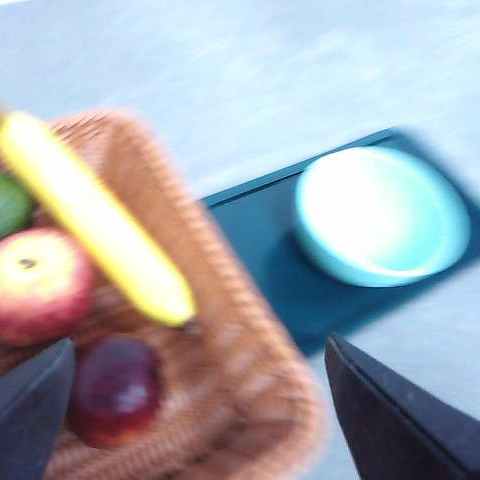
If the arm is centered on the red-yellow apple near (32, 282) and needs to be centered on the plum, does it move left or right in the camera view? right
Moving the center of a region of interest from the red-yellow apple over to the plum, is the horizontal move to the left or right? right
